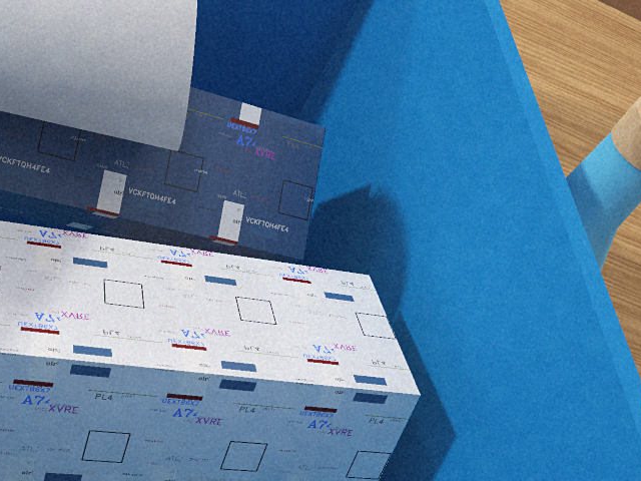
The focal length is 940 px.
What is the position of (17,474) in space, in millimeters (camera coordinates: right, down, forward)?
(-107, 83, 333)

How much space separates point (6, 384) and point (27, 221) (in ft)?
0.704

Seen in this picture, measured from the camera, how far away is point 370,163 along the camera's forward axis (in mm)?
489

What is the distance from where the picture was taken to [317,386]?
0.340 meters

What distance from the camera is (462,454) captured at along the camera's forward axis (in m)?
0.364

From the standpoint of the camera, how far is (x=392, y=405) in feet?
1.160

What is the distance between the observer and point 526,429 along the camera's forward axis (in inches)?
12.98

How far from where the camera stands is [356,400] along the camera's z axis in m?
0.348

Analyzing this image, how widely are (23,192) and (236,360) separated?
126 mm

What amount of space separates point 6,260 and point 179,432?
89 millimetres

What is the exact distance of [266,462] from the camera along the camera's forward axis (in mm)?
356

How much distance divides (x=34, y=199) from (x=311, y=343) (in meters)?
0.138

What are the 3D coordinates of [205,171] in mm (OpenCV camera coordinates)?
(-52, -31, 429)

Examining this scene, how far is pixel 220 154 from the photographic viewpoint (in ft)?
1.420

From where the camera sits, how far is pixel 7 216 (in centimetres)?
50.5

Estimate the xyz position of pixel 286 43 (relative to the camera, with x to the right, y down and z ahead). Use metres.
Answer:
(-0.020, -0.117, 0.557)
